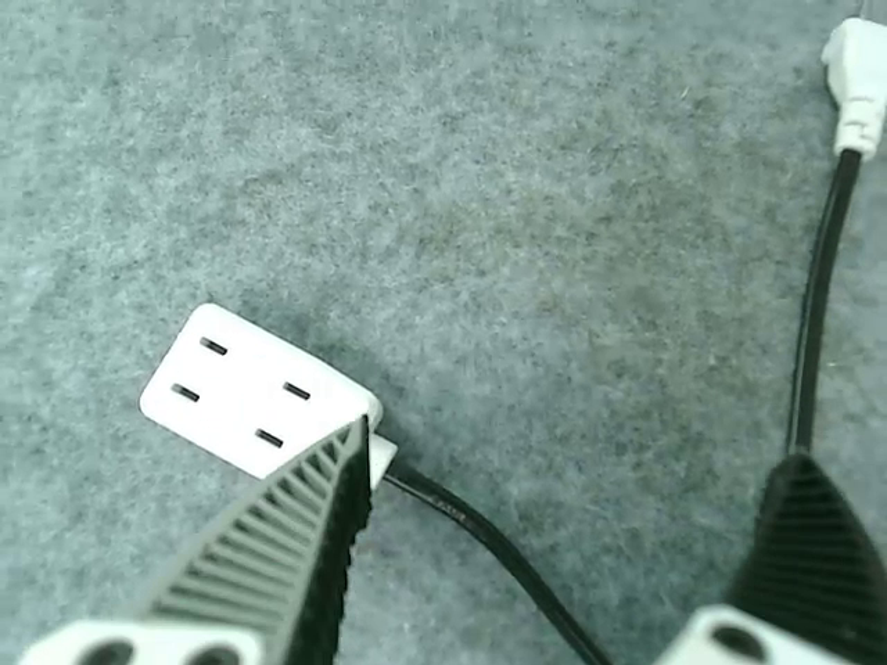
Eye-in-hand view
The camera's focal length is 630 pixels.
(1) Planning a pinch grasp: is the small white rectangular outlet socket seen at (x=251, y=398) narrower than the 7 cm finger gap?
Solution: Yes
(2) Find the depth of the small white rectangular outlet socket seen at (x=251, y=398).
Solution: 12.0 cm
